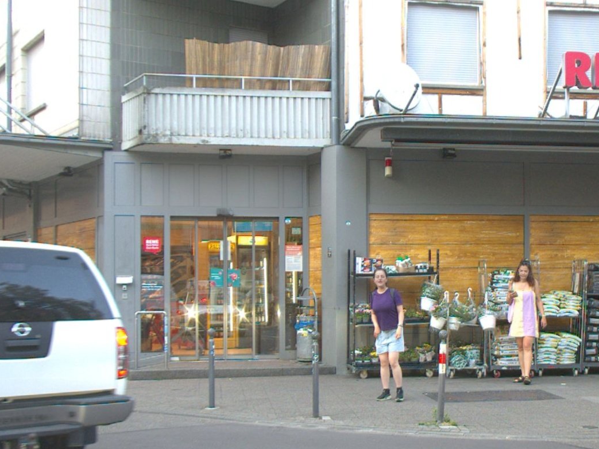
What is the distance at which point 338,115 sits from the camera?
1500 centimetres

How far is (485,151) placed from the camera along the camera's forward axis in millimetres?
15033

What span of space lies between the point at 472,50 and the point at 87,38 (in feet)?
20.7

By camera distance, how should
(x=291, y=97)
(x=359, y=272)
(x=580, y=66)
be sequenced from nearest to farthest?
(x=580, y=66) < (x=359, y=272) < (x=291, y=97)

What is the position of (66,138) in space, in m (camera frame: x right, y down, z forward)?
(-3.69, -1.31, 15.19)

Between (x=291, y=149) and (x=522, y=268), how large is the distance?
4.34 metres

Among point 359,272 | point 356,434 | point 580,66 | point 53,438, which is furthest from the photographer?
point 359,272

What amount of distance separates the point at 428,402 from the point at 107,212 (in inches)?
268

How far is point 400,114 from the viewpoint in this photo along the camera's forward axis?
1287 cm

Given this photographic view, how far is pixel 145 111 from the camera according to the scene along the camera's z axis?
1480cm

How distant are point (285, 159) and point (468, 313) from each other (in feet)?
13.5

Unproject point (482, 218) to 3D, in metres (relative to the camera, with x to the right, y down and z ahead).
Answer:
(2.97, -0.10, 14.94)

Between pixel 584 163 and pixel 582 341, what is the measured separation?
9.73 feet

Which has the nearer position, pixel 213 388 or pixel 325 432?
pixel 325 432

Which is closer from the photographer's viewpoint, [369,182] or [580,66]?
[580,66]

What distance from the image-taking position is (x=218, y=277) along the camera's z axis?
15.7 metres

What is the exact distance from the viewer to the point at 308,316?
14906 millimetres

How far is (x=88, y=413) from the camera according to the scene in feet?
22.2

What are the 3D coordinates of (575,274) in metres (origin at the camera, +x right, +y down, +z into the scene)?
(4.53, 0.78, 14.94)

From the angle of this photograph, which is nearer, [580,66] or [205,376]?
[580,66]

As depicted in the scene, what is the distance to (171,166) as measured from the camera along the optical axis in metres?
15.6

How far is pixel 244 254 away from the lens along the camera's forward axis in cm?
1897

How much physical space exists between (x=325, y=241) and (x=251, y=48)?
10.3ft
